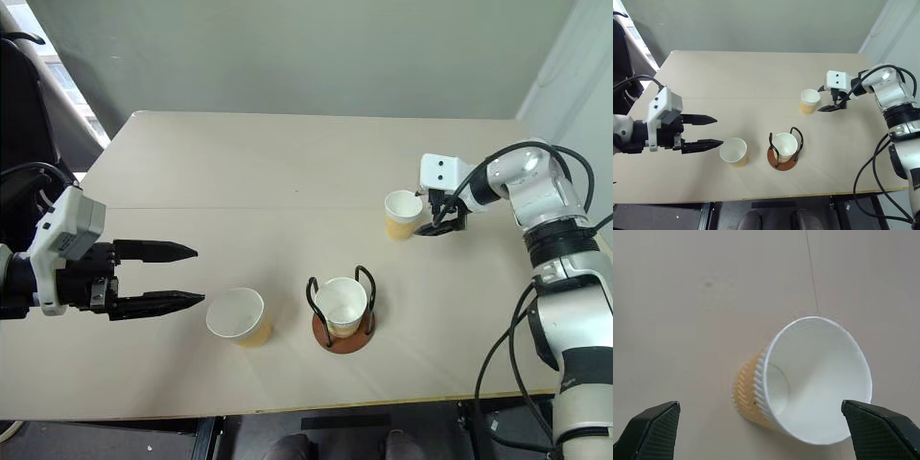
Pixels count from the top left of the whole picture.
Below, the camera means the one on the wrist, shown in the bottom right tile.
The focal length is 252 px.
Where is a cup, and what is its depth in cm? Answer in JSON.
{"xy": [808, 382], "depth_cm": 20.8}
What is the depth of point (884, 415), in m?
0.076
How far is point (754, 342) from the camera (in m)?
0.238
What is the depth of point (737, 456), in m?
0.221
